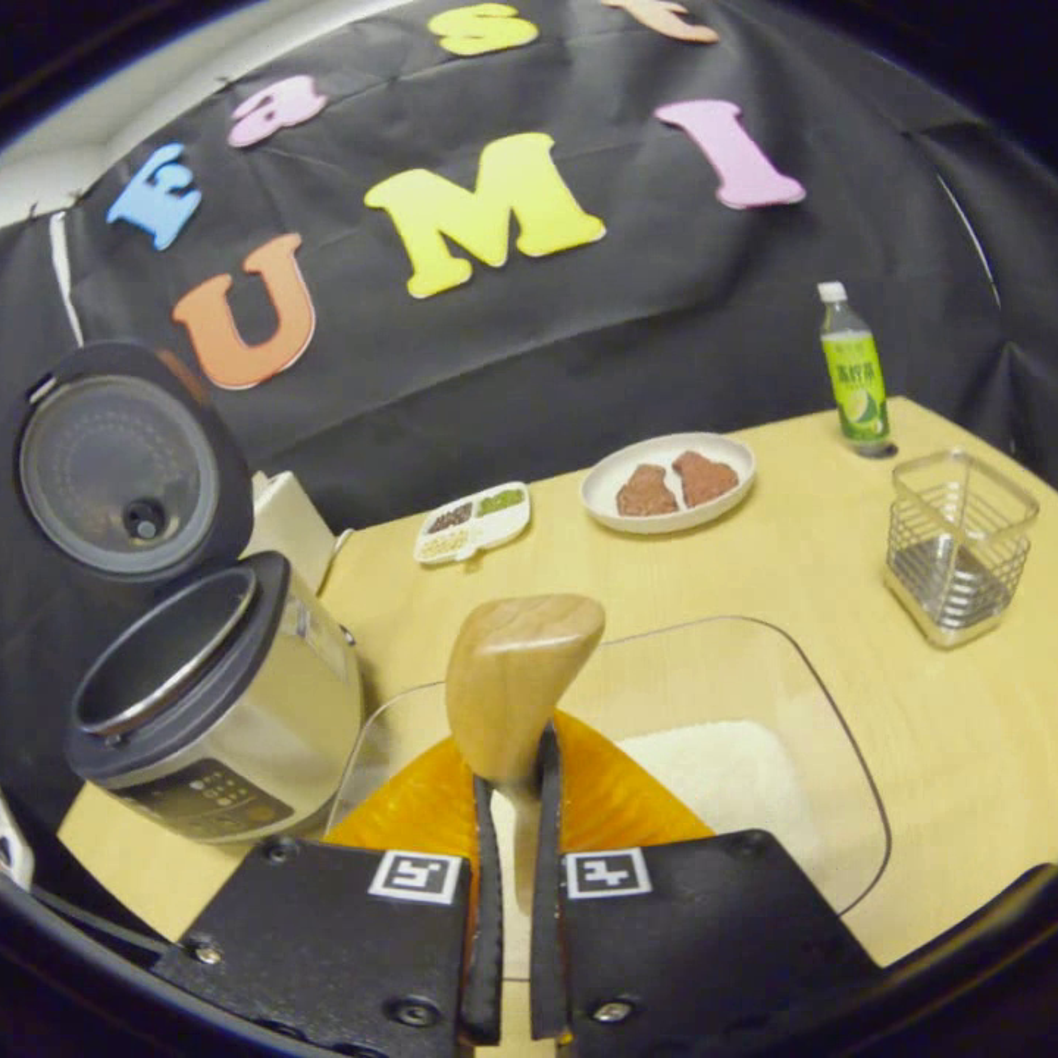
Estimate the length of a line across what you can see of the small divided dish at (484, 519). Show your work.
Physical size ≈ 16.7 cm
Opposite edges: (414, 548), (529, 503)
Apparent size = √((529 - 414)² + (548 - 503)²) = 123 px
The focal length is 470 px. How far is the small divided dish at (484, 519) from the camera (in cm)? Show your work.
Distance from the camera = focal length × physical size / apparent size = 470 × 16.7 / 123 = 63.8 cm
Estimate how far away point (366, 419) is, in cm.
78.6
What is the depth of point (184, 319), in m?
0.680
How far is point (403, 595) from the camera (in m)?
0.540
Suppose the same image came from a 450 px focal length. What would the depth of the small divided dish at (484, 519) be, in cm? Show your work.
Distance from the camera = focal length × physical size / apparent size = 450 × 16.7 / 123 = 61.1 cm
